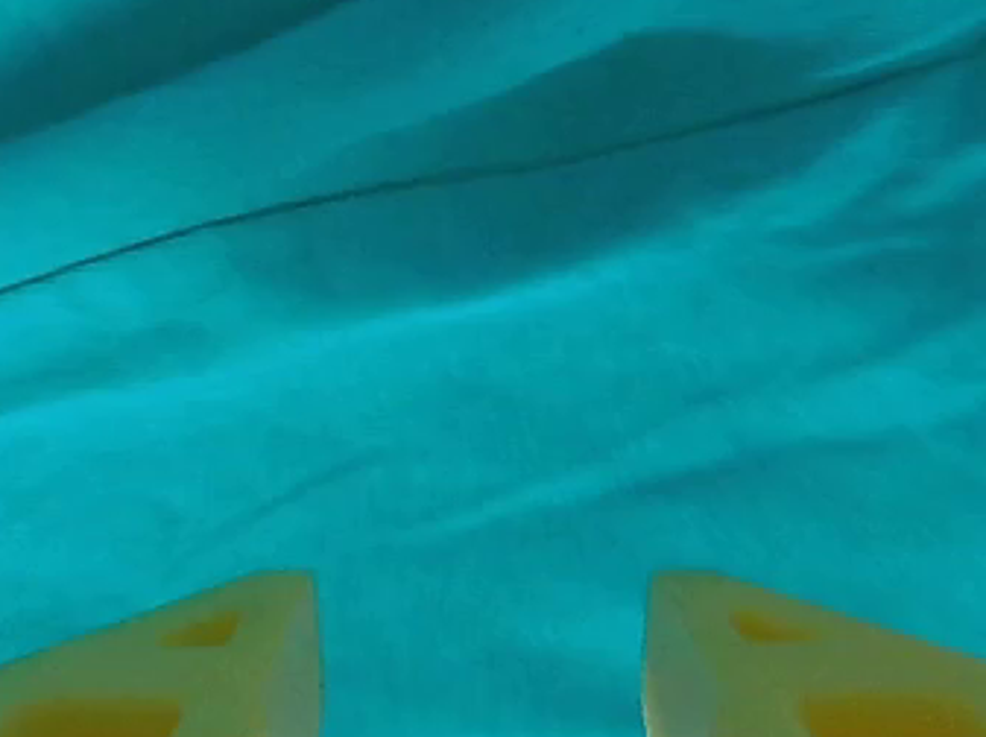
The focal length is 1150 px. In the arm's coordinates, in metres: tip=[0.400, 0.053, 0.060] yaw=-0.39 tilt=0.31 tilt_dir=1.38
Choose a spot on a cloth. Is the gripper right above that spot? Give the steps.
Cloth: at (431, 45)
Spot straight below the gripper: (500, 444)
Gap right in the image ≈ -0.007 m
Gap up in the image ≈ 0.046 m
Image right, in the arm's axes = (cos(yaw), sin(yaw)) = (cos(-0.39), sin(-0.39)) = (0.925, -0.380)
Image up, in the arm's axes = (-sin(yaw), cos(yaw)) = (0.380, 0.925)
Move = gap right × image right + gap up × image up = -0.007 × (0.925, -0.380) + 0.046 × (0.380, 0.925) = (0.011, 0.045) m
Goal = tip + move = (0.400, 0.053) + (0.011, 0.045) = (0.411, 0.098) m
Length of the move = √(0.011² + 0.045²) = 0.046 m
Lined up (within 0.02 m)? 0.046 ≥ 0.02, so no
